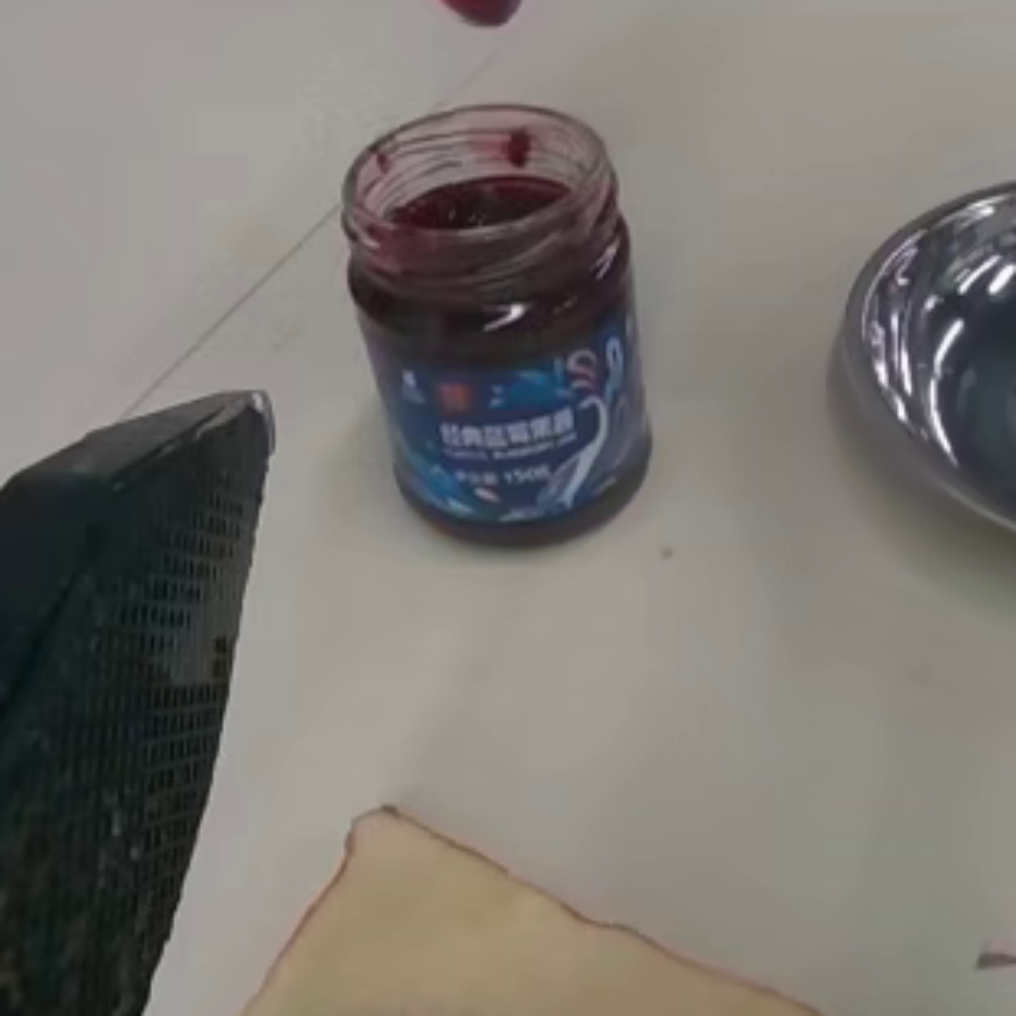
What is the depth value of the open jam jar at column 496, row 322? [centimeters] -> 23.2 cm
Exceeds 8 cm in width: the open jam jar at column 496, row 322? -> No
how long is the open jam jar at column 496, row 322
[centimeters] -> 8.8 cm
